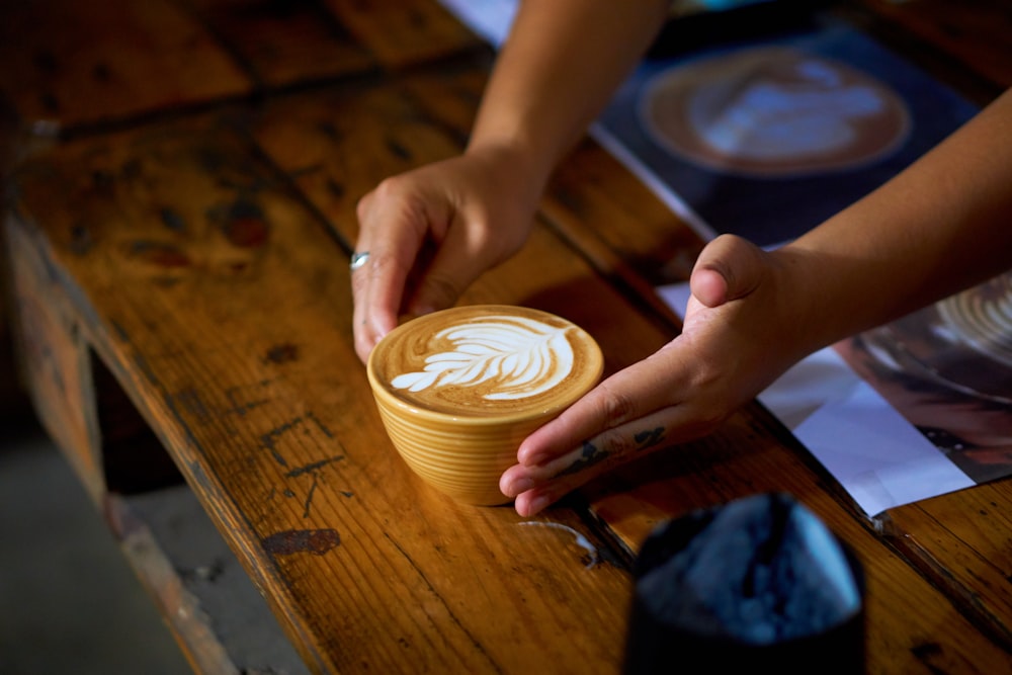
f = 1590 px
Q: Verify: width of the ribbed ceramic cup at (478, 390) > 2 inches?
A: yes
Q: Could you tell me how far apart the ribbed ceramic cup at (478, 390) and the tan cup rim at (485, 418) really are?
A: about 1.3 inches
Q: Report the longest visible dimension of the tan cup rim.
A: about 4.0 inches
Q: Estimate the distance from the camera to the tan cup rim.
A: about 26.7 inches
